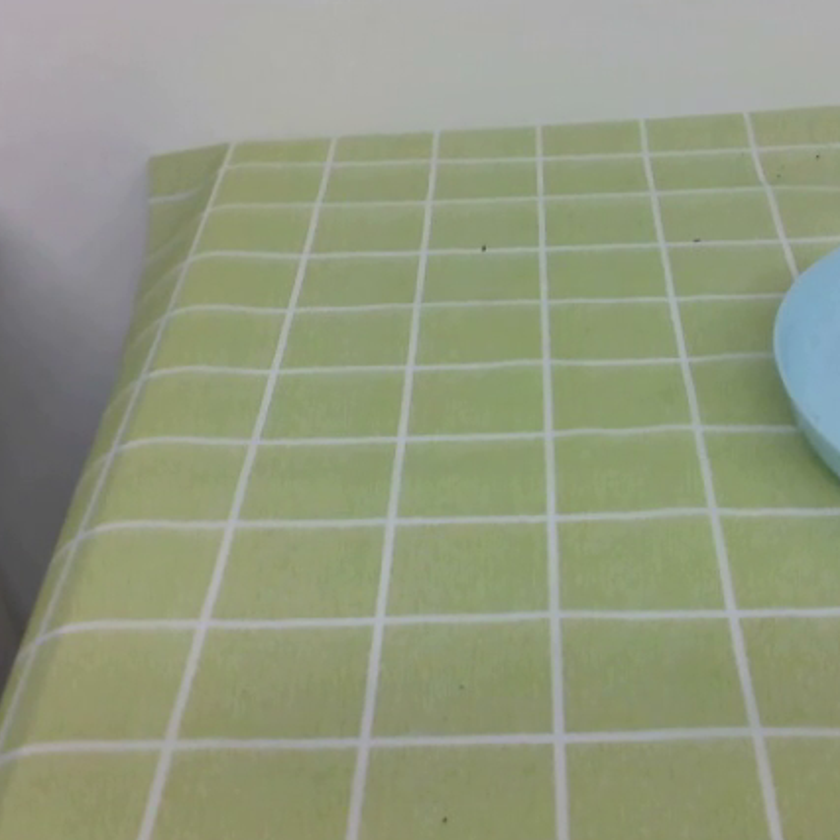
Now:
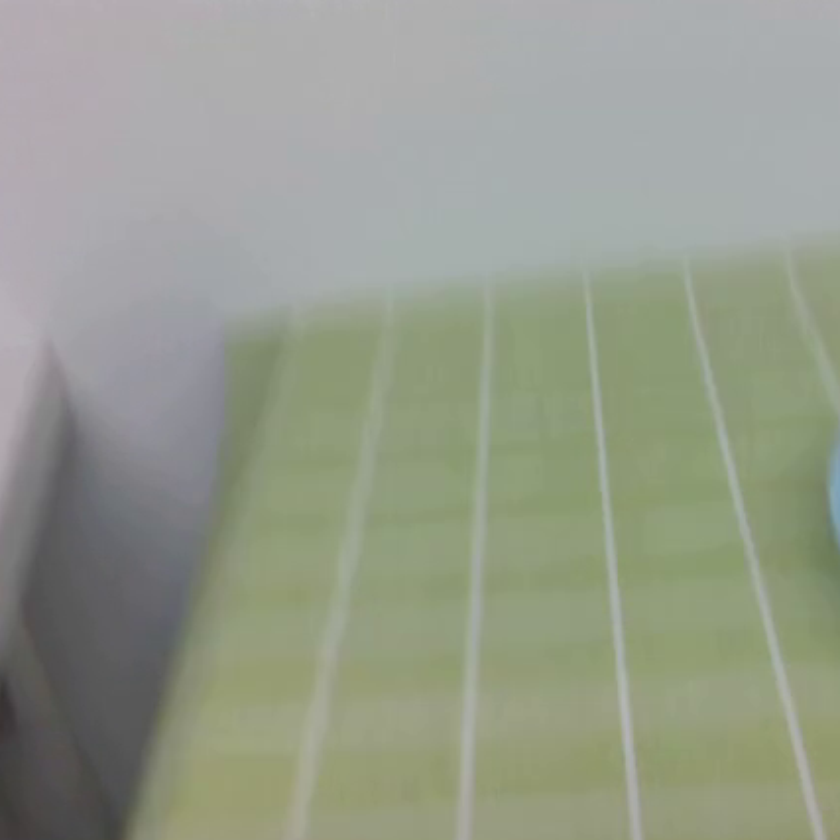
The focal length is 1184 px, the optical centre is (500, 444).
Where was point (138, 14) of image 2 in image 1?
out of view
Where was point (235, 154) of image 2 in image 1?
out of view
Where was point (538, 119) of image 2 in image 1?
out of view
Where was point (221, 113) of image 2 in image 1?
out of view
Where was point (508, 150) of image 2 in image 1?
out of view
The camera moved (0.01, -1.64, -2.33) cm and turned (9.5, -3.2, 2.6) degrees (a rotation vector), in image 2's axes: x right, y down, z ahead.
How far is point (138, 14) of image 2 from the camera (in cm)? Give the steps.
Match in image 1: out of view, so can't triangulate
Depth ≈ 50.9 cm
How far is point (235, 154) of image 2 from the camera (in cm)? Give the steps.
Match in image 1: out of view, so can't triangulate
Depth ≈ 53.9 cm
